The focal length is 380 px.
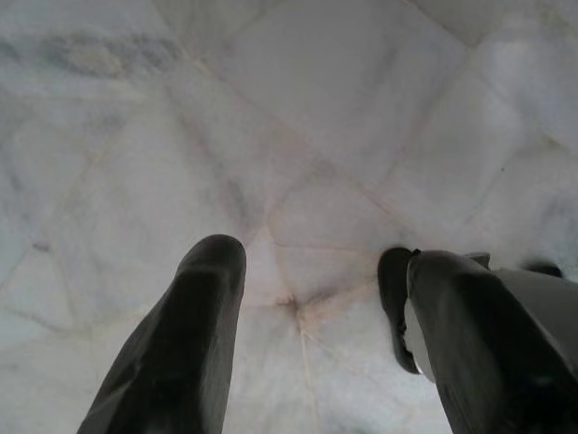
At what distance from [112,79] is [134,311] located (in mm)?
426

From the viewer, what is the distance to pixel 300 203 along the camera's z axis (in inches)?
26.00

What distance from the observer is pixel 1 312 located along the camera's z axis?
716 mm

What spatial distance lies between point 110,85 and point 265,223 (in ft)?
1.264

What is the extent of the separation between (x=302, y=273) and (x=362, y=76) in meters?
0.355

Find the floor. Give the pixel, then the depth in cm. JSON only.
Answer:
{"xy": [300, 116], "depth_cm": 66.5}

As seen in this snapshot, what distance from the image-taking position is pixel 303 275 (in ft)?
2.151

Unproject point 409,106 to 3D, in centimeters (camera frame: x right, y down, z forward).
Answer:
(20.7, -18.9, 65.0)

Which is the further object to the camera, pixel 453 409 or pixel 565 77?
pixel 565 77

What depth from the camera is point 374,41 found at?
2.163ft

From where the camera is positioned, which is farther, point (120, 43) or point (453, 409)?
point (120, 43)

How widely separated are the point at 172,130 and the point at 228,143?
10.5cm

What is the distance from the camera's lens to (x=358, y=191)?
651 millimetres

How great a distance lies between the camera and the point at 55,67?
716 millimetres

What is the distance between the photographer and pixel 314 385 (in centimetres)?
65.0

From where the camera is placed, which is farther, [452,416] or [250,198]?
[250,198]

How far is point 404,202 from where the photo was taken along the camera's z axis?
25.34 inches

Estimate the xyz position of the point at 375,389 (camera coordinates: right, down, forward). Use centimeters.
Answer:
(14.5, 29.1, 63.9)
